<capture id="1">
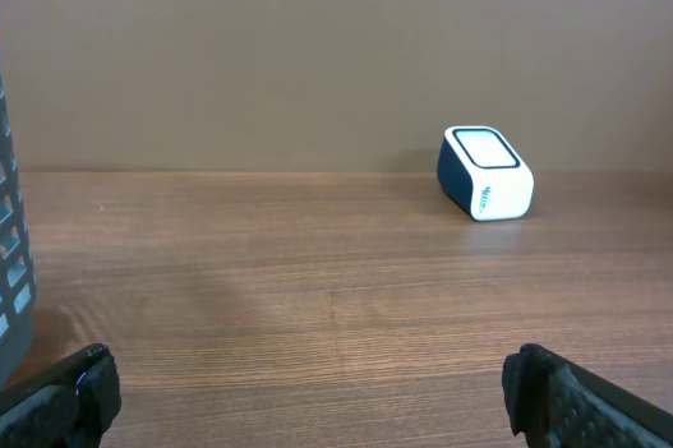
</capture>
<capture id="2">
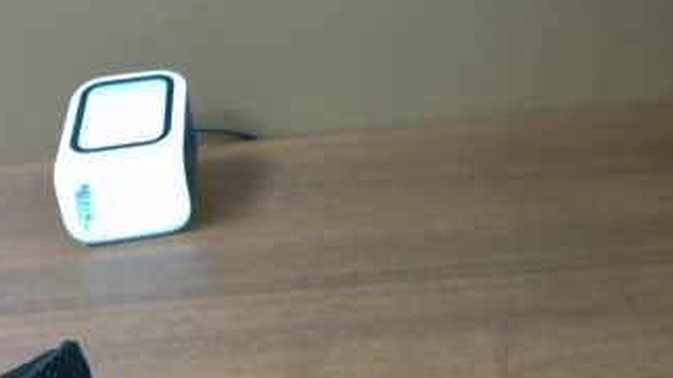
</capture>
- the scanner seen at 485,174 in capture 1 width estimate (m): 0.12
